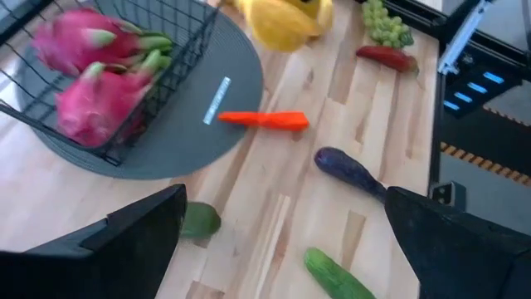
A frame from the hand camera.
In a Ken Burns effect going from the green cucumber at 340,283 to the green fruit at 202,224, does the view drift right or left? -> Left.
Which side of the green fruit at 202,224 would I tap, left or right as seen in the image, to move it farther from the green cucumber? -> Right.
Calling sorted(objects, key=lambda o: o.y) on pixel coordinates with y pointing down, which is last, the green fruit at 202,224 or the green cucumber? -> The green cucumber.
